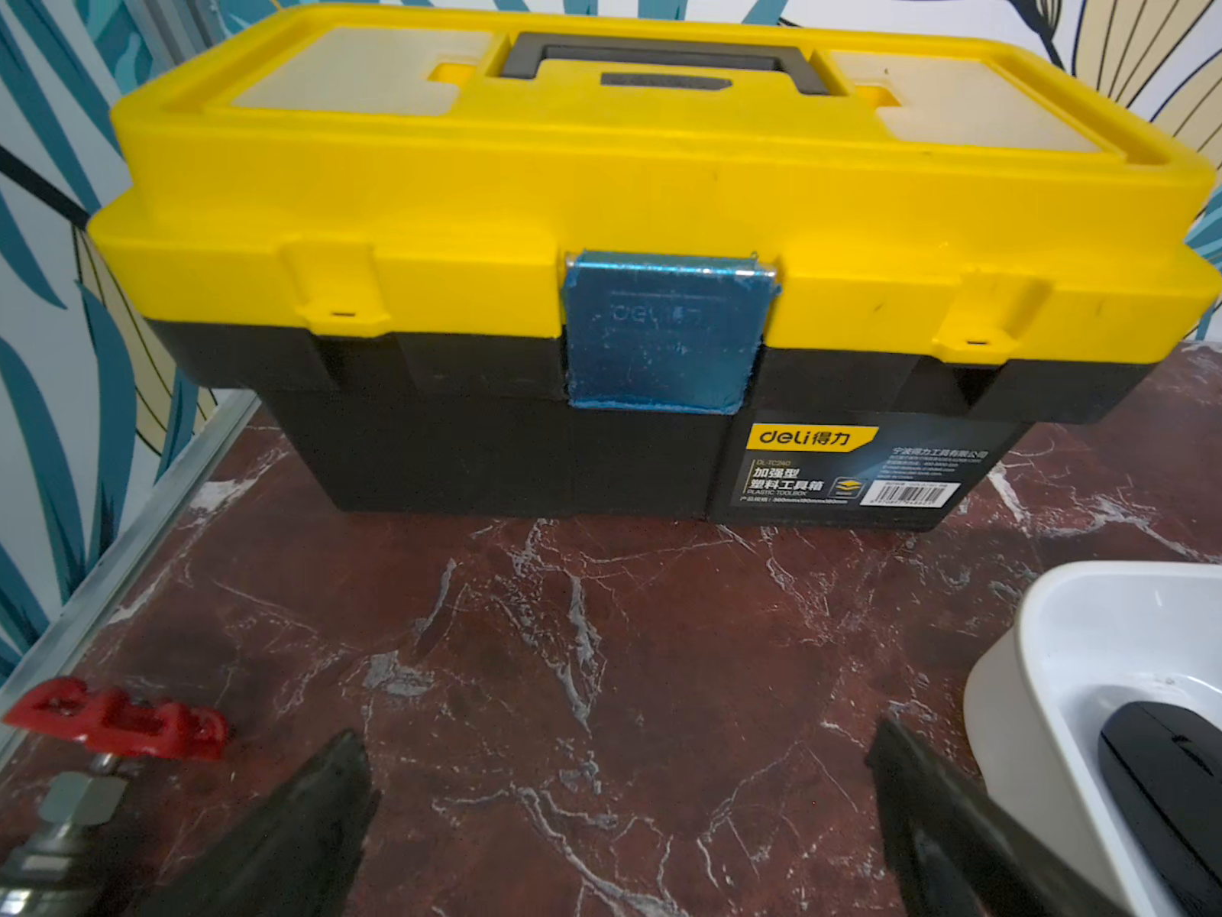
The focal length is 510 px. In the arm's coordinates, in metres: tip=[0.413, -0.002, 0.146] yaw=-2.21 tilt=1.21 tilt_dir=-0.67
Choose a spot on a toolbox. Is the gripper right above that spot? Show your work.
Toolbox: at (569, 265)
Where the gripper would land: (592, 855)
Gap right in the image ≈ -0.017 m
Gap up in the image ≈ 0.115 m
Image right, in the arm's axes = (cos(yaw), sin(yaw)) = (cos(-2.21), sin(-2.21)) = (-0.597, -0.803)
Image up, in the arm's axes = (-sin(yaw), cos(yaw)) = (0.803, -0.597)
Move = gap right × image right + gap up × image up = -0.017 × (-0.597, -0.803) + 0.115 × (0.803, -0.597) = (0.102, -0.055) m
New position = tip + move = (0.413, -0.002) + (0.102, -0.055) = (0.515, -0.057) m
Distance to move = √(0.102² + (-0.055)²) = 0.116 m
Lined up (within 0.02 m)? 0.116 ≥ 0.02, so no
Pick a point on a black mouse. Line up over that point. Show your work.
Black mouse: at (1210, 791)
Where the gripper would land: (592, 855)
Gap right in the image ≈ 0.232 m
Gap up in the image ≈ 0.016 m
Image right, in the arm's axes = (cos(yaw), sin(yaw)) = (cos(-2.21), sin(-2.21)) = (-0.597, -0.803)
Image up, in the arm's axes = (-sin(yaw), cos(yaw)) = (0.803, -0.597)
Move = gap right × image right + gap up × image up = 0.232 × (-0.597, -0.803) + 0.016 × (0.803, -0.597) = (-0.126, -0.196) m
New position = tip + move = (0.413, -0.002) + (-0.126, -0.196) = (0.287, -0.198) m
Distance to move = √((-0.126)² + (-0.196)²) = 0.233 m
Lined up before moving (within 0.02 m)? 0.233 ≥ 0.02, so no
